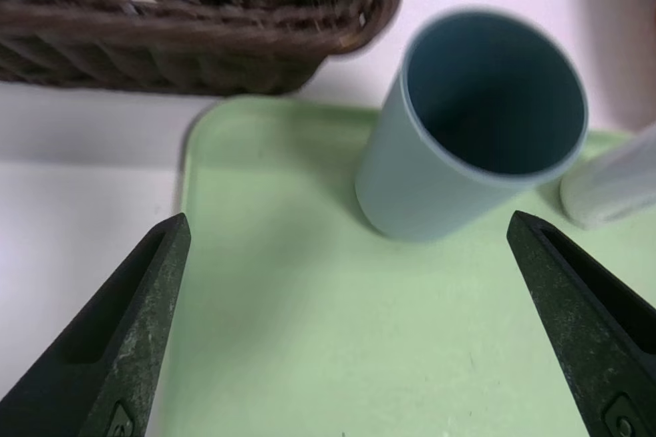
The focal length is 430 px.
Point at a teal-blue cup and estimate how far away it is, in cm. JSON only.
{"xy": [459, 133], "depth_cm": 23.1}
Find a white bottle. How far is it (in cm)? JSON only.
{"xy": [645, 173], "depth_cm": 21.1}
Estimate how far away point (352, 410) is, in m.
0.22
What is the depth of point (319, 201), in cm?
24.9
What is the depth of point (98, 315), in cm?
8.4
